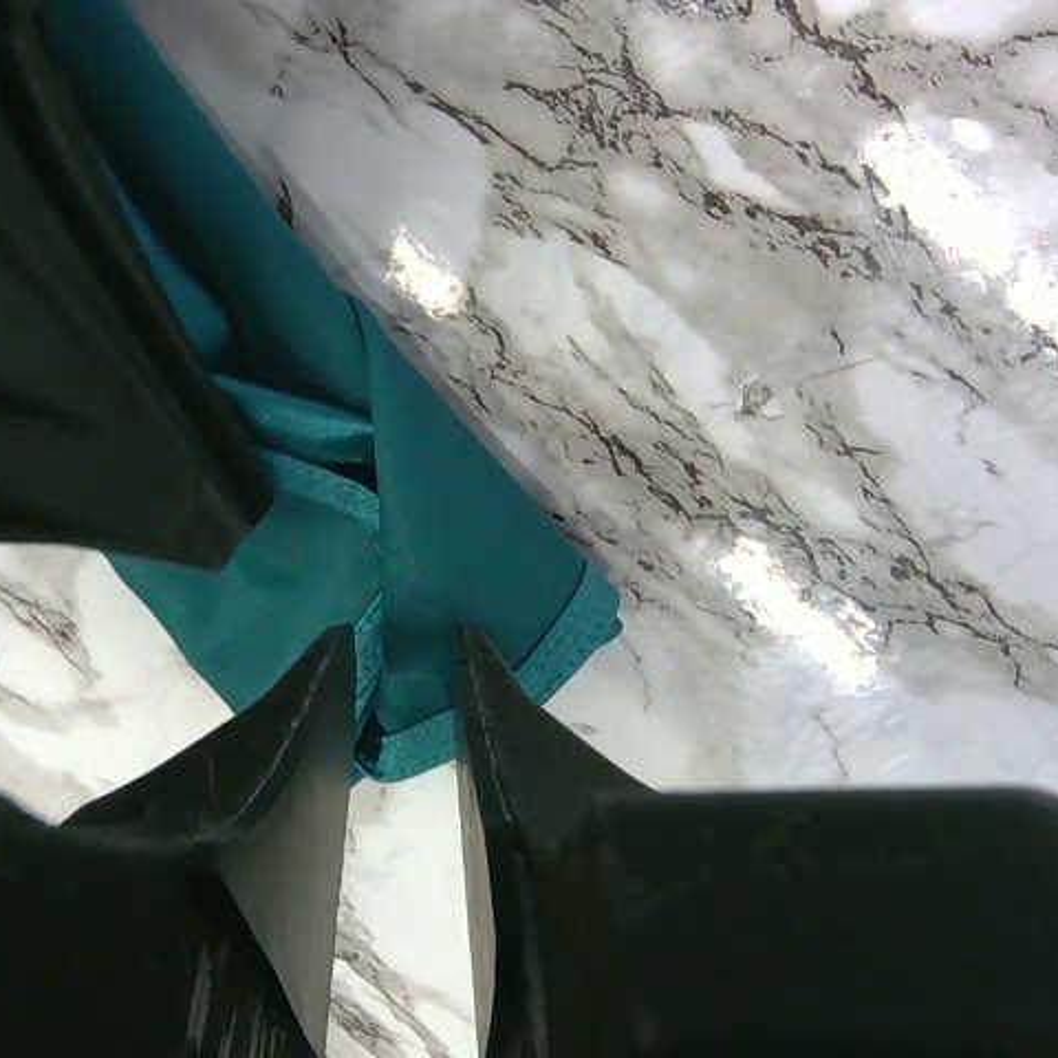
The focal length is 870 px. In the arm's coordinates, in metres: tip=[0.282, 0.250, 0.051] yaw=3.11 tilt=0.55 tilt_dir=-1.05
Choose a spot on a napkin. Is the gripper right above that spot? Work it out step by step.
Napkin: pixel (455, 532)
Spot straight below the gripper: (414, 631)
Gap right in the image ~ 0.005 m
Gap up in the image ~ 0.016 m
Image right, in the arm's axes = (cos(yaw), sin(yaw)) = (cos(3.11), sin(3.11)) = (-1.000, 0.032)
Image up, in the arm's axes = (-sin(yaw), cos(yaw)) = (-0.032, -1.000)
Move = gap right * image right + gap up * image up = 0.005 * (-1.000, 0.032) + 0.016 * (-0.032, -1.000) = (-0.006, -0.016) m
Goal = tip + move = (0.282, 0.250) + (-0.006, -0.016) = (0.276, 0.234) m
Length of the move = sqrt((-0.006)**2 + (-0.016)**2) = 0.017 m
Lined up (within 0.02 m)? 0.017 < 0.02, so yes
